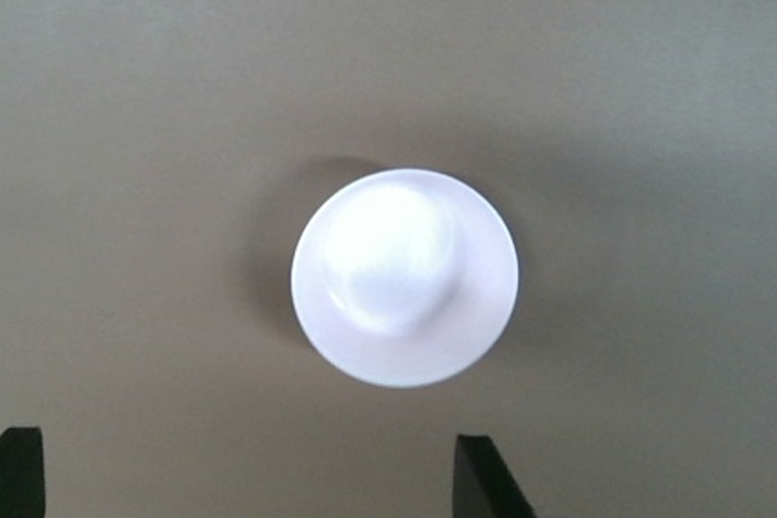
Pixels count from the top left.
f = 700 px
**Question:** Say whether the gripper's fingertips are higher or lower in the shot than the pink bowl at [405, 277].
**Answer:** Lower

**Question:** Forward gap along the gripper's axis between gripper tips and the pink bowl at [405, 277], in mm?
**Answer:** 245

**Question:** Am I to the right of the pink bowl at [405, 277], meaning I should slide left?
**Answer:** Nope

